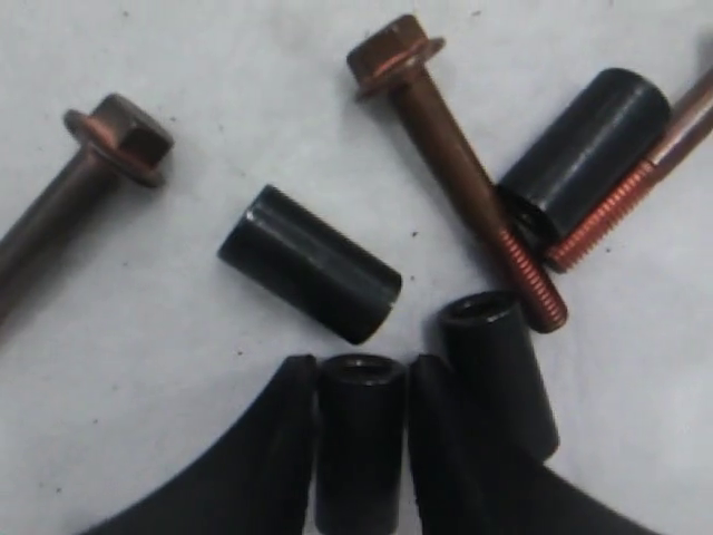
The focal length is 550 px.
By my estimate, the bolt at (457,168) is 11.1 centimetres from the camera.
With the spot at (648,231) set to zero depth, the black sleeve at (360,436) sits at -2.2 centimetres.
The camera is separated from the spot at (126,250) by 11.3 centimetres.
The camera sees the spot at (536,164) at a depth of 10.9 centimetres.
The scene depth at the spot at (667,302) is 13.3 centimetres.
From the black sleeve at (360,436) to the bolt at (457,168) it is 5.7 centimetres.
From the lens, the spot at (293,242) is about 10.3 centimetres away.
